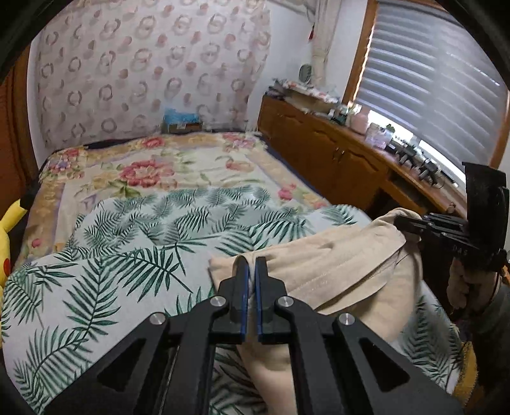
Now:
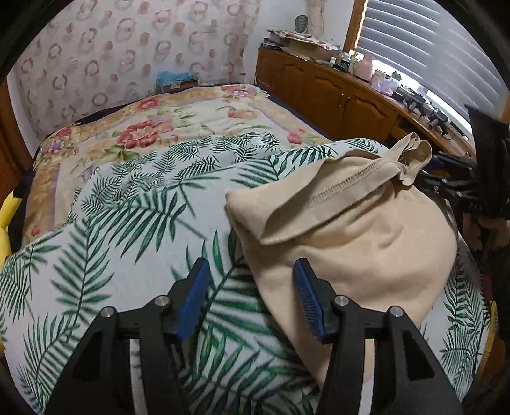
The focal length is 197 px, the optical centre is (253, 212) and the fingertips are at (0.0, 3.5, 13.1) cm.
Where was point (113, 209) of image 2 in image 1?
[122, 256]
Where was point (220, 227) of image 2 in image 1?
[203, 284]
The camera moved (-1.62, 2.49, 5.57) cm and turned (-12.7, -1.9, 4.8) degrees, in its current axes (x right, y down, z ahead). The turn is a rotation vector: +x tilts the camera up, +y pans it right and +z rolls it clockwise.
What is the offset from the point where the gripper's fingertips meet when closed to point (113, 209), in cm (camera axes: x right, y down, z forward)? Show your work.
Same point in image 1: (122, 256)
Lens distortion: too large to triangulate
Estimated depth ≈ 15.2 cm
Right of the camera ≈ -13.3 cm
Down from the camera ≈ -0.3 cm
From the fingertips = (right, down, depth) − fingertips = (-13.3, -0.3, 15.2) − (0.0, 3.5, 13.1) = (-13.3, -3.8, 2.1) cm
Is that point where the fingertips would close? no
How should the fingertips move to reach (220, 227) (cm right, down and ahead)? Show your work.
Same point in image 1: (203, 284)
Lens distortion: too large to triangulate
Estimated depth ≈ 15.9 cm
Right of the camera = (x − centre x) × depth ÷ focal length = (220 − 253) × 15.9 ÷ 197 = -2.7 cm
Down from the camera = (y − centre y) × depth ÷ focal length = (227 − 212) × 15.9 ÷ 197 = 1.2 cm
From the fingertips = (right, down, depth) − fingertips = (-2.7, 1.2, 15.9) − (0.0, 3.5, 13.1) = (-2.7, -2.3, 2.8) cm
Is that point where the fingertips would close? no
